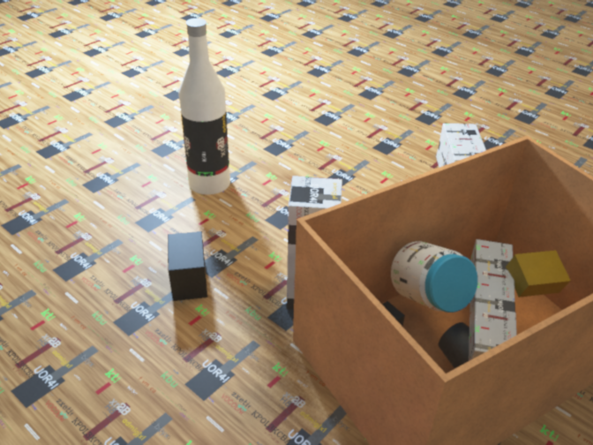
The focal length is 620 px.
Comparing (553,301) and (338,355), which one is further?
(553,301)

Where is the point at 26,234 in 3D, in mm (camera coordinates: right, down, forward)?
(-442, 19, 1020)

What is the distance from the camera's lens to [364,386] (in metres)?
0.705

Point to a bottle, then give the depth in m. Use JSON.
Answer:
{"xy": [204, 116], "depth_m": 1.011}

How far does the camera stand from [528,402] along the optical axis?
0.716 metres

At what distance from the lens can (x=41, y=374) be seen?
81.2 cm

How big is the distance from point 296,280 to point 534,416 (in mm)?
338

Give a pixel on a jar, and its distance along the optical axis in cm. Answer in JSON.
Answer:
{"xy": [434, 276], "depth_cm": 76.2}

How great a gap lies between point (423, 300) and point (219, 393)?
28.6cm

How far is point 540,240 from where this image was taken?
0.908m

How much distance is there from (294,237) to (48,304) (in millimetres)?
381

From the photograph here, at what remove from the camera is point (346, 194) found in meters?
1.122

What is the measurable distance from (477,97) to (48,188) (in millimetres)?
932

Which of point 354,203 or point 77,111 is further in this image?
point 77,111

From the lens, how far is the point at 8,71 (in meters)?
1.448

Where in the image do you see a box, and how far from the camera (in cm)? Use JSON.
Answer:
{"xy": [186, 266], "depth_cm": 88.1}

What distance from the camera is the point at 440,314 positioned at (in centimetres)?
90.2

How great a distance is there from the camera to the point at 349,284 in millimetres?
656

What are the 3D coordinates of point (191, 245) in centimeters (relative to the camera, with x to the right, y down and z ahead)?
(-15.5, 3.3, 91.5)
